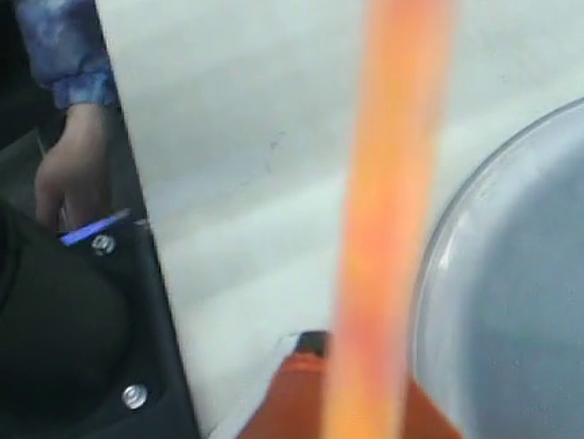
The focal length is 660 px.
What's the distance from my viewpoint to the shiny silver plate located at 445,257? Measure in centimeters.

27.9 cm

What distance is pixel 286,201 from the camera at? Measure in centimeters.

32.8 cm

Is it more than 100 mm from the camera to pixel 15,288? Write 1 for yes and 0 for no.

1

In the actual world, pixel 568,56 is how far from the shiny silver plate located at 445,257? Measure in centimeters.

13.4 cm

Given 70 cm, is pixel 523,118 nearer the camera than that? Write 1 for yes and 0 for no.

1

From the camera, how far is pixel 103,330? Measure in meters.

0.268 m

